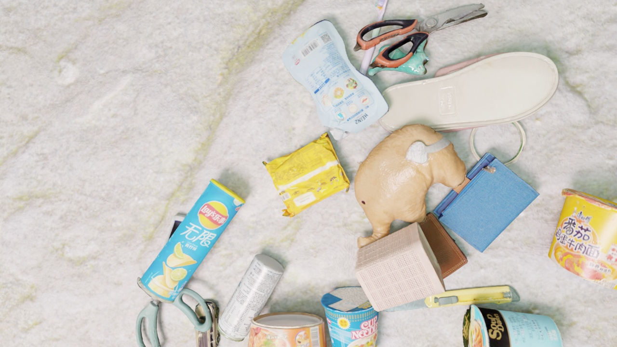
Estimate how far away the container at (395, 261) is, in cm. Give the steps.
Edges: (362, 288), (434, 254)
Actual span ≈ 12.2 cm
Span in pixels = √((434 − 362)² + (288 − 254)²) = 80 px
Focal length ≈ 440 px
Depth = focal length × actual span ÷ span in pixels = 440 × 12.2 ÷ 80 = 67.1 cm
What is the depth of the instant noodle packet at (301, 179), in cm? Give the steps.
Edges: (275, 188), (338, 160)
Actual span ≈ 11.8 cm
Span in pixels = √((338 − 275)² + (188 − 160)²) = 69 px
Depth = focal length × actual span ÷ span in pixels = 440 × 11.8 ÷ 69 = 75.2 cm
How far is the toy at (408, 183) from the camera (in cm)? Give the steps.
Edges: (357, 246), (463, 160)
Actual span ≈ 21.8 cm
Span in pixels = √((463 − 357)² + (246 − 160)²) = 136 px
Depth = focal length × actual span ÷ span in pixels = 440 × 21.8 ÷ 136 = 70.5 cm
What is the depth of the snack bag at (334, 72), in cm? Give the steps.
Edges: (299, 35), (365, 128)
Actual span ≈ 19.0 cm
Span in pixels = √((365 − 299)² + (128 − 35)²) = 114 px
Depth = focal length × actual span ÷ span in pixels = 440 × 19.0 ÷ 114 = 73.3 cm
